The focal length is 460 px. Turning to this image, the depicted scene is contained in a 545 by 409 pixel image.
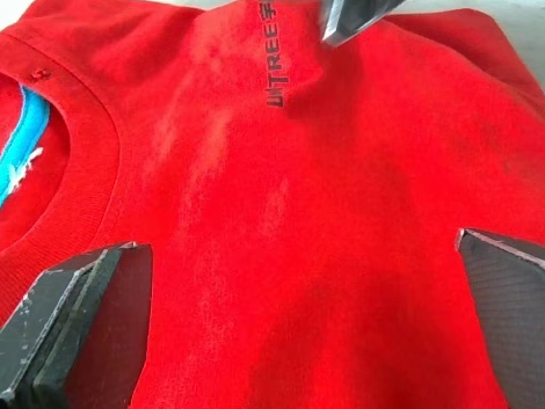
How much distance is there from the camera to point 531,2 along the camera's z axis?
0.749 ft

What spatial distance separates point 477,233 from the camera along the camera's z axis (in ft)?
0.320

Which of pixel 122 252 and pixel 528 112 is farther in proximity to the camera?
pixel 528 112

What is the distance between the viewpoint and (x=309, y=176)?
14.7 cm

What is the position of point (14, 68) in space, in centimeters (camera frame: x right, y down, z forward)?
(-11.2, -5.9, 19.5)

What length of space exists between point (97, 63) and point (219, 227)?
0.099 m

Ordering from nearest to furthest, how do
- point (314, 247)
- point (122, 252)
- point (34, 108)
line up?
point (122, 252) < point (314, 247) < point (34, 108)

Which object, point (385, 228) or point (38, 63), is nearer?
point (385, 228)

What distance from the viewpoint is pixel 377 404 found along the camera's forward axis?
4.16 inches

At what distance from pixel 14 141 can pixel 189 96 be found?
2.86 inches

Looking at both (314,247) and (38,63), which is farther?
(38,63)

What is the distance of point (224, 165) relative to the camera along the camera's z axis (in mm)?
160

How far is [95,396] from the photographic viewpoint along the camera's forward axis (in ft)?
0.207

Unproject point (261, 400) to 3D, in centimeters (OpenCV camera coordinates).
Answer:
(-0.3, 4.8, 10.9)

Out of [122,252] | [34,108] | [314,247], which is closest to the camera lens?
[122,252]

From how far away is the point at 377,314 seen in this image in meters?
0.120

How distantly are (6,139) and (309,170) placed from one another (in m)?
0.125

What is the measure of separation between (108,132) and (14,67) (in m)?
0.061

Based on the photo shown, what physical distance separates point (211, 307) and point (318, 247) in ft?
0.114

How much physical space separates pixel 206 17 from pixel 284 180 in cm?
10.3

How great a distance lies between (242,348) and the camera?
11.6 centimetres

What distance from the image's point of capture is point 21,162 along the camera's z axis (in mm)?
176

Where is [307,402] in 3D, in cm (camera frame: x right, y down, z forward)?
(0.9, 4.8, 10.8)
